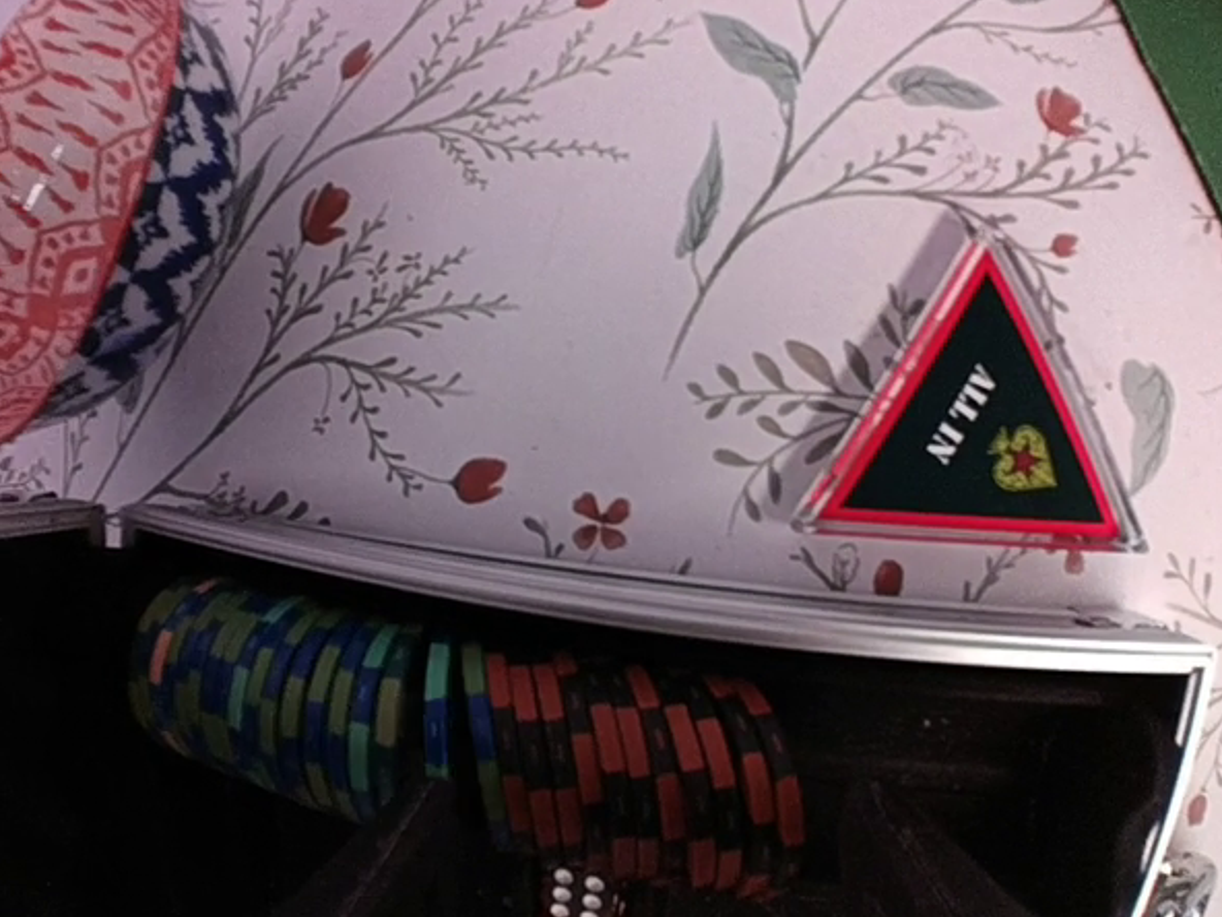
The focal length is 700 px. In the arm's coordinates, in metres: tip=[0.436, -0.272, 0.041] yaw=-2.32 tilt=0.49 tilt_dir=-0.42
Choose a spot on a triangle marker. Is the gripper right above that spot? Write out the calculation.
Triangle marker: pixel (973, 445)
Where the gripper would land: (650, 813)
Error right in the image ≈ 0.054 m
Error up in the image ≈ 0.054 m
Image right, in the arm's axes = (cos(yaw), sin(yaw)) = (cos(-2.32), sin(-2.32)) = (-0.681, -0.732)
Image up, in the arm's axes = (-sin(yaw), cos(yaw)) = (0.732, -0.681)
Move = error right · image right + error up · image up = 0.054 · (-0.681, -0.732) + 0.054 · (0.732, -0.681) = (0.003, -0.076) m
New position = tip + move = (0.436, -0.272) + (0.003, -0.076) = (0.439, -0.348) m
Length of the move = √(0.003² + (-0.076)²) = 0.076 m
Lined up (within 0.02 m)? 0.076 ≥ 0.02, so no
